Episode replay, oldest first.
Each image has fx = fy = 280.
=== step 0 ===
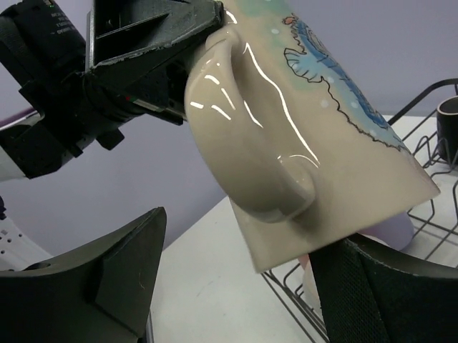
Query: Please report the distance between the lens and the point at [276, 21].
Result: 135 millimeters
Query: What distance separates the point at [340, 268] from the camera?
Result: 97 millimeters
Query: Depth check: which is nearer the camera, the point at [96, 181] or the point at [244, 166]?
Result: the point at [244, 166]
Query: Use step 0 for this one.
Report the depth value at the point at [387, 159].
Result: 113 millimeters
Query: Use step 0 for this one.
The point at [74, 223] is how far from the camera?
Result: 738 millimeters
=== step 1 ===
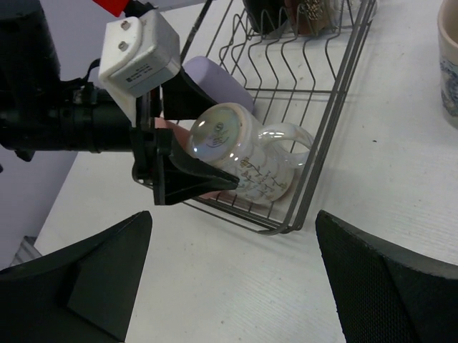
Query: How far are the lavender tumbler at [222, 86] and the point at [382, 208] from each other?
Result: 252 millimeters
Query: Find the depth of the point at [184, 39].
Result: 655 millimeters
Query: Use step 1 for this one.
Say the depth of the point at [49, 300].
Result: 68 millimeters
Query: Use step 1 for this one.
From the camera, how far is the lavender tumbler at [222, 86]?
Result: 380 millimeters
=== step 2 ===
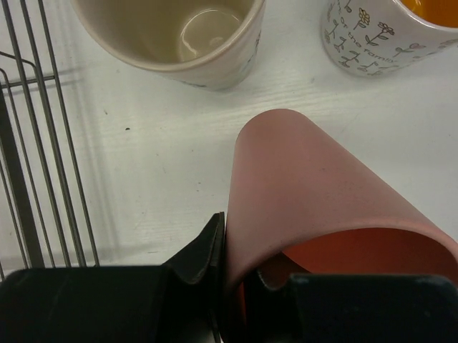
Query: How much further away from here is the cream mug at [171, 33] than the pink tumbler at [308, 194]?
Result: 144 millimeters
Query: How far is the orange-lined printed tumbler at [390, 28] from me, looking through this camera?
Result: 151 millimeters
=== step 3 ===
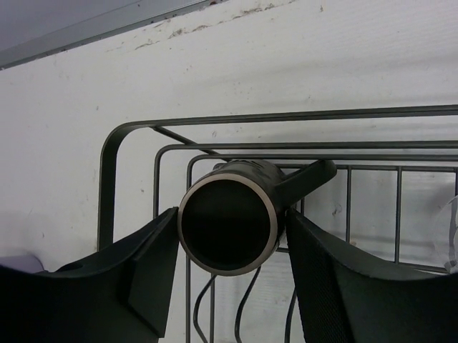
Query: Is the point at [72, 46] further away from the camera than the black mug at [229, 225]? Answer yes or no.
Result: yes
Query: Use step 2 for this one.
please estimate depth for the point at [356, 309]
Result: 30 millimeters
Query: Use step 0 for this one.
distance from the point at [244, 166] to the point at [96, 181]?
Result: 741 millimeters
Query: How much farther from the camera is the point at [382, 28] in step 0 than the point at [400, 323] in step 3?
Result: 507 millimeters
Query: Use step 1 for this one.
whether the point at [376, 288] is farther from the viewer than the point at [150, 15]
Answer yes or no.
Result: no
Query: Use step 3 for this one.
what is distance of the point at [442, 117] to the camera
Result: 182 millimeters
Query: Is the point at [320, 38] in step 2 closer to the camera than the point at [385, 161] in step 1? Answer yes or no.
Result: yes
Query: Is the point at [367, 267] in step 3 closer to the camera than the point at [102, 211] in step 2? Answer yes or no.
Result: yes
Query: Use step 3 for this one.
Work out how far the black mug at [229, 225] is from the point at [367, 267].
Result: 74 millimeters
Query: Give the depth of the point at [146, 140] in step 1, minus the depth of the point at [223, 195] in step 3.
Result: 103 millimeters
